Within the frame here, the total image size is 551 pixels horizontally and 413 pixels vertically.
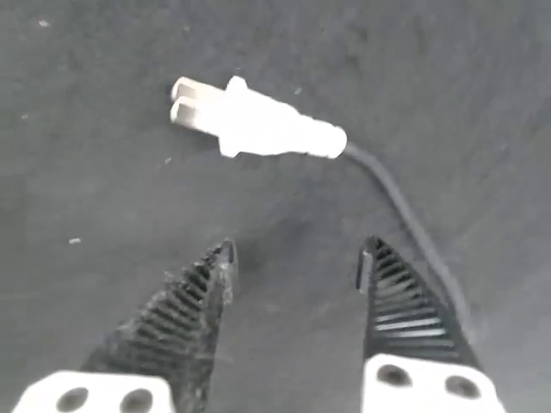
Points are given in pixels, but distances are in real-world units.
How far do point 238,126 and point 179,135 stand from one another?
19 mm

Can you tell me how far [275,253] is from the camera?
15.4 centimetres

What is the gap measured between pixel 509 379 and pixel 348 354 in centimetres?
11.6

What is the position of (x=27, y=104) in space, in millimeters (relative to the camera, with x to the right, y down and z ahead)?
(-69, -27, 111)

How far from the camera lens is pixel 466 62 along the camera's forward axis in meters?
0.125

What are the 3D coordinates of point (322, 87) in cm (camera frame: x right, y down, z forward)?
(1.6, -3.5, 12.2)

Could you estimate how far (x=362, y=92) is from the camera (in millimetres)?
124

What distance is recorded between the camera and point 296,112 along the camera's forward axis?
124 millimetres

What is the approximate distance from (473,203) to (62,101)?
15.0cm

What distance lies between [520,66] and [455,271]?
90 millimetres

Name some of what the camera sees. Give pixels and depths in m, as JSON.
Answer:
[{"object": "black cloth table", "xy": [85, 52], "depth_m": 0.107}]

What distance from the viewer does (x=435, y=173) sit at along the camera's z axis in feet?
0.478

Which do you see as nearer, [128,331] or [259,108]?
[128,331]

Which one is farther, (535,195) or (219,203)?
(535,195)

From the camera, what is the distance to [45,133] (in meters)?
0.116

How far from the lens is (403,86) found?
0.412 feet

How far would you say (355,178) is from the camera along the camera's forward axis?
141mm

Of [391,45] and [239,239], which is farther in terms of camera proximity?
[239,239]
